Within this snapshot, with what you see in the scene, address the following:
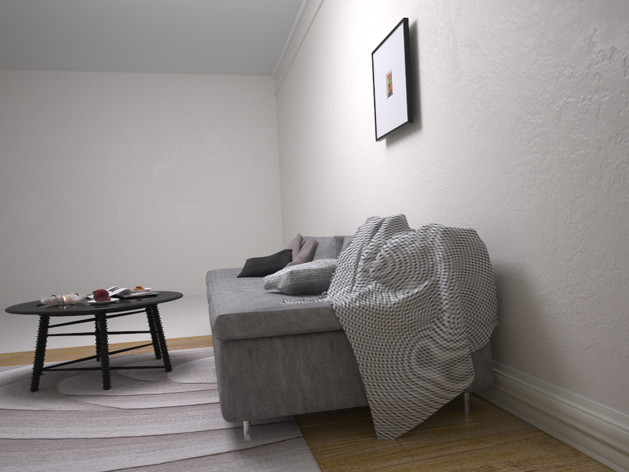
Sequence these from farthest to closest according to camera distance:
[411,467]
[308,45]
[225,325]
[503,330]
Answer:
1. [308,45]
2. [503,330]
3. [225,325]
4. [411,467]

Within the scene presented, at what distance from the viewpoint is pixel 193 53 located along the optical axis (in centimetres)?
709

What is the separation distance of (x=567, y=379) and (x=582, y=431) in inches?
6.9

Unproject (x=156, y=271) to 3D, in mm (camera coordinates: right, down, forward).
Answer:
(-2578, 497, 7797)

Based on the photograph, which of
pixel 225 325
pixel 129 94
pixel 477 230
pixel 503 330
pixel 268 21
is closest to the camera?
pixel 225 325

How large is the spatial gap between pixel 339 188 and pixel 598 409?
329cm

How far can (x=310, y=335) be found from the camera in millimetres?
2010

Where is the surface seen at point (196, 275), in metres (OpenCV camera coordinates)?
(-2.04, 0.57, 7.93)

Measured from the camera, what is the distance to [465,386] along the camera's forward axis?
6.53ft

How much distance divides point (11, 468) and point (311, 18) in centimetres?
470

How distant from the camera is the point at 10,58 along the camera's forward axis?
272 inches

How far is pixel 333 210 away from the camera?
5.03m

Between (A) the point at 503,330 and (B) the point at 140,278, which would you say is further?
(B) the point at 140,278

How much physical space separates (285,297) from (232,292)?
0.88 metres

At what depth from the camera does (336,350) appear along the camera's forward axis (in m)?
2.02

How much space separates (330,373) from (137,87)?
6.91m

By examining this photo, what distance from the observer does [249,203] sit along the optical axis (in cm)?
812

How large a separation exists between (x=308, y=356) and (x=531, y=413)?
865mm

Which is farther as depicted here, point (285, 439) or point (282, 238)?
point (282, 238)

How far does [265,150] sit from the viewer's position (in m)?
8.19

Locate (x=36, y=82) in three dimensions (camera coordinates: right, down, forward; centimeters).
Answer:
(-410, -211, 745)

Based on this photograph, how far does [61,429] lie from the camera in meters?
2.23

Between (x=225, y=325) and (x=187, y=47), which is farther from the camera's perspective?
(x=187, y=47)
